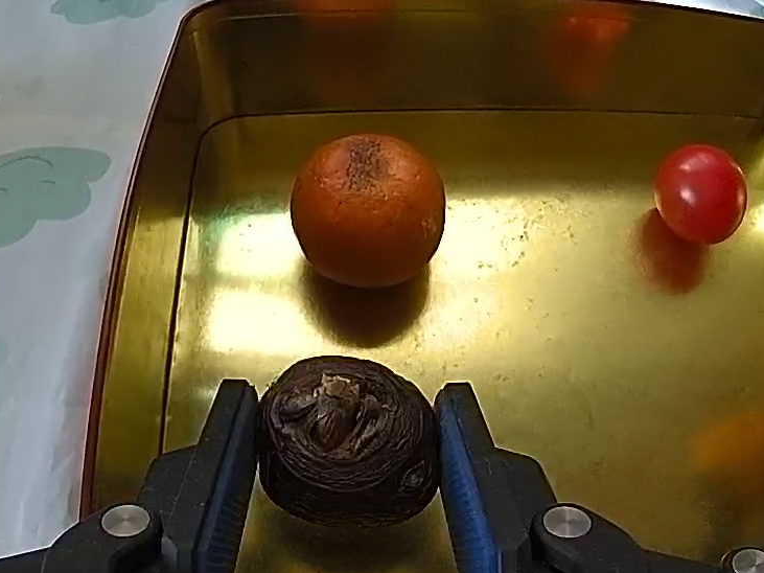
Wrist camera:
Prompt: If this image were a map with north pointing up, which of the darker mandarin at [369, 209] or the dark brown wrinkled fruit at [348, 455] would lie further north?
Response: The darker mandarin.

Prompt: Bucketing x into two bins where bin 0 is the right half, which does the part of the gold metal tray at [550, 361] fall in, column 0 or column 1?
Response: Column 0.

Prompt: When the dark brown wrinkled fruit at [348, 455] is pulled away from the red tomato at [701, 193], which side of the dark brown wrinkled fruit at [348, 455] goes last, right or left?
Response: Right.

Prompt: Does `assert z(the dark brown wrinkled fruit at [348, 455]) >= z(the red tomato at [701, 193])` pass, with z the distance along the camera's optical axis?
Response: No.

